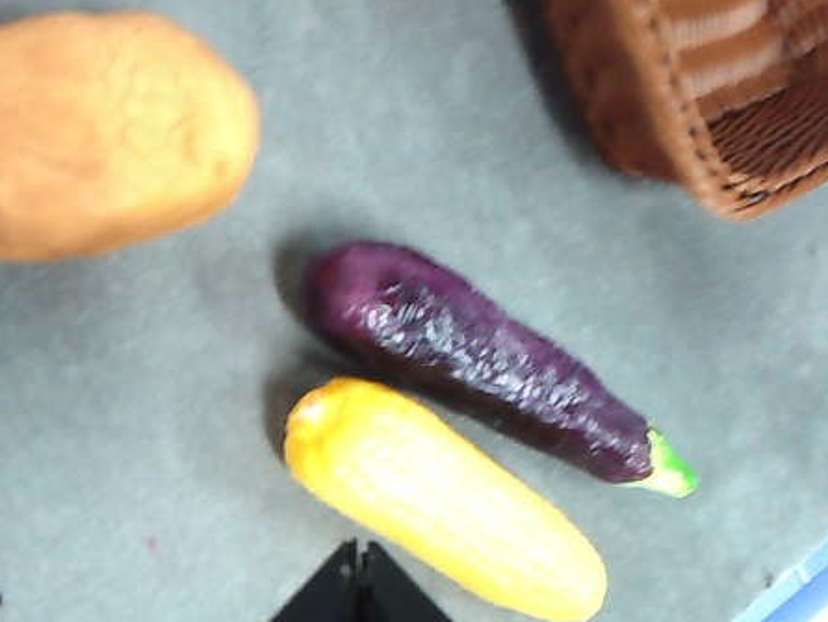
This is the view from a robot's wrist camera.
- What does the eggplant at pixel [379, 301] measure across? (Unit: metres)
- 0.034 m
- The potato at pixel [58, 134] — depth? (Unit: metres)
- 0.188 m
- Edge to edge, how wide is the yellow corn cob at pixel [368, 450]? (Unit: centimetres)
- 3.7 cm
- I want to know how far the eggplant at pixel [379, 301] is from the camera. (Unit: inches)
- 9.7 in
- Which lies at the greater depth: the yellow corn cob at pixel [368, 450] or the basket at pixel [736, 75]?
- The basket
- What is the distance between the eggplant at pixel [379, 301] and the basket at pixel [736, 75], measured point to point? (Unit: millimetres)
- 234 mm
